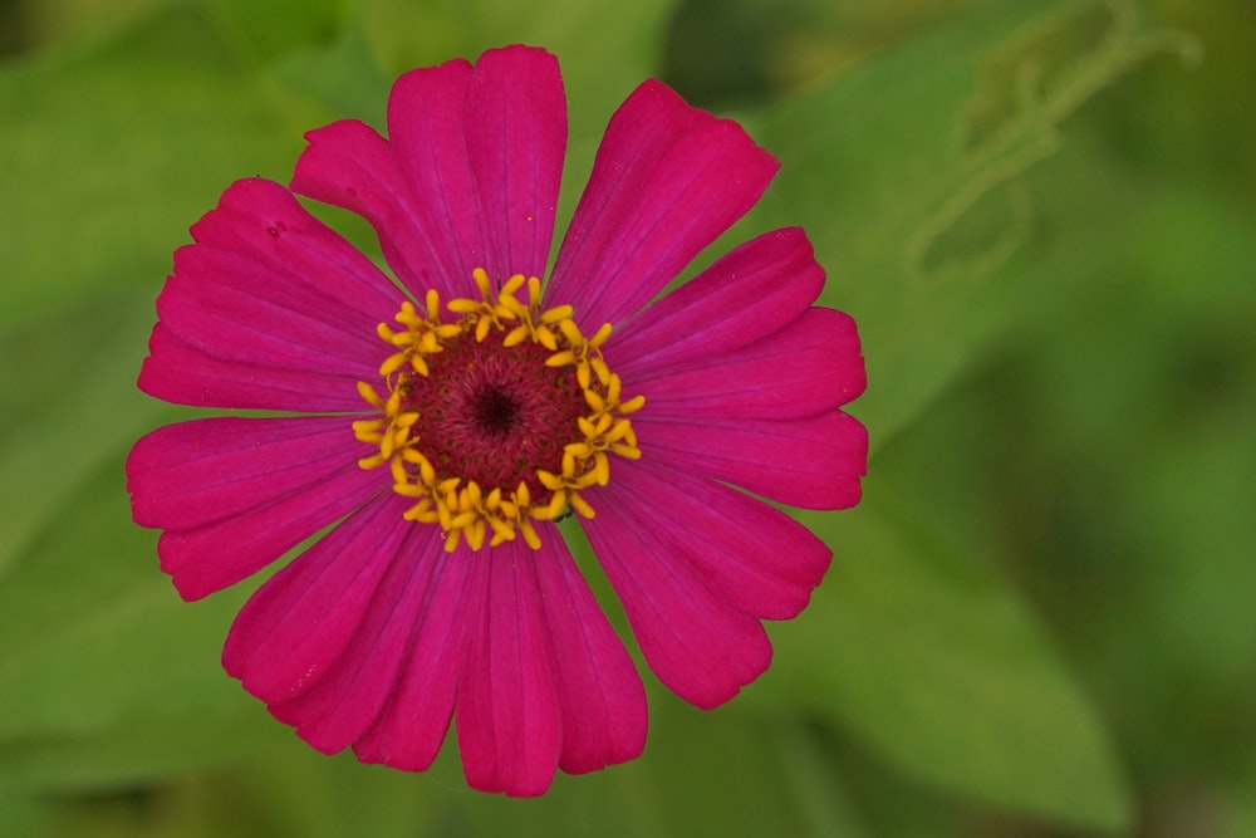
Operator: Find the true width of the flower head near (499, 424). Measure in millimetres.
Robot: About 58 mm
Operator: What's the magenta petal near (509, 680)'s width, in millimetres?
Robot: About 7 mm
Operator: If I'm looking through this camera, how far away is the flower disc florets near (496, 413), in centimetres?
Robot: About 15.9 cm
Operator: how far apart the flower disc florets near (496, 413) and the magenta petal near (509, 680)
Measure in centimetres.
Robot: About 2.2 cm
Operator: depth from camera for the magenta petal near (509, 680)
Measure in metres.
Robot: About 0.156 m
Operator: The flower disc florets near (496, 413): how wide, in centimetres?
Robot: About 2.3 cm
